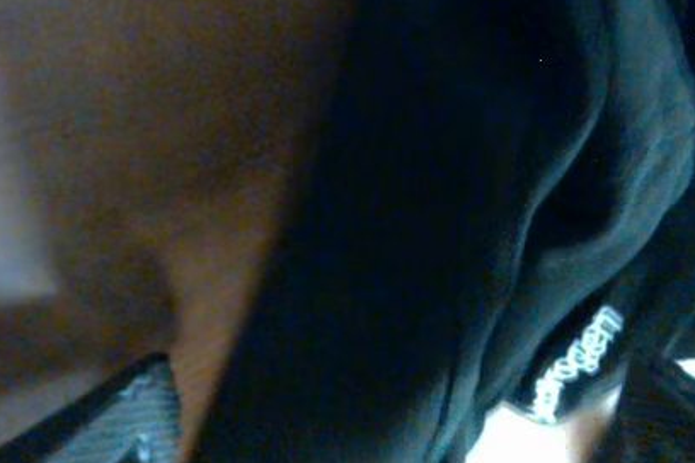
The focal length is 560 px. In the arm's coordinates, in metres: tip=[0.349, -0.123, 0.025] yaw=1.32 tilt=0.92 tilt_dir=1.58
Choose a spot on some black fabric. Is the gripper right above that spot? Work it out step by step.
Black fabric: at (501, 172)
Spot straight below the gripper: (247, 308)
Gap right in the picture ≈ 0.049 m
Gap up in the picture ≈ 0.026 m
Picture right, in the arm's axes = (cos(yaw), sin(yaw)) = (cos(1.32), sin(1.32)) = (0.248, 0.969)
Picture up, in the arm's axes = (-sin(yaw), cos(yaw)) = (-0.969, 0.248)
Move = gap right × picture right + gap up × picture up = 0.049 × (0.248, 0.969) + 0.026 × (-0.969, 0.248) = (-0.013, 0.054) m
New position = tip + move = (0.349, -0.123) + (-0.013, 0.054) = (0.336, -0.069) m
Distance to move = √((-0.013)² + 0.054²) = 0.056 m
Lined up (within 0.02 m)? 0.056 ≥ 0.02, so no
